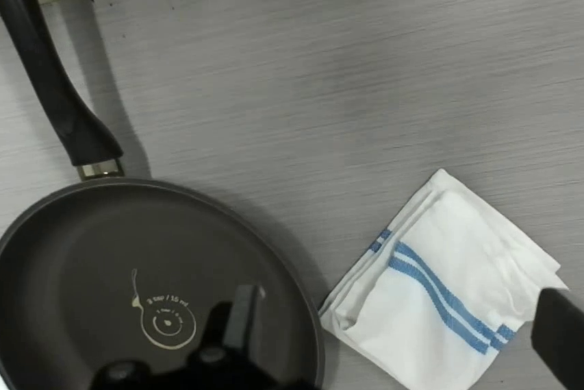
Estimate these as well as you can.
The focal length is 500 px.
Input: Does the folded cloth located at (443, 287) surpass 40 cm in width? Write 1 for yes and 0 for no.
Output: 0
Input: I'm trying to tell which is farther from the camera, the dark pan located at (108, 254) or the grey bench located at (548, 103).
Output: the dark pan
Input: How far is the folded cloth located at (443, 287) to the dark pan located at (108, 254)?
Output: approx 31.4 cm
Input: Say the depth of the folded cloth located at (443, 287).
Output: Its depth is about 43.4 cm.
